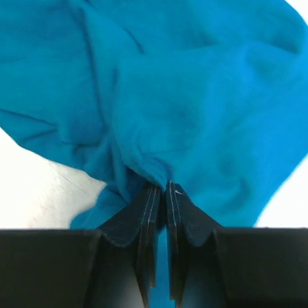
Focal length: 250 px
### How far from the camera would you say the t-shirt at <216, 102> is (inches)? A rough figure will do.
6 in.

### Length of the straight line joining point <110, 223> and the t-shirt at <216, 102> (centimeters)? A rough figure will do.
10 cm.

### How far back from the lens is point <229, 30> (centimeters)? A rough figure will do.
15 cm.

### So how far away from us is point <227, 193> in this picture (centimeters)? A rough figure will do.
17 cm.

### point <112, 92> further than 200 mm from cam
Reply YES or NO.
NO.

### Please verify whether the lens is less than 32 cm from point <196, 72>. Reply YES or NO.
YES.

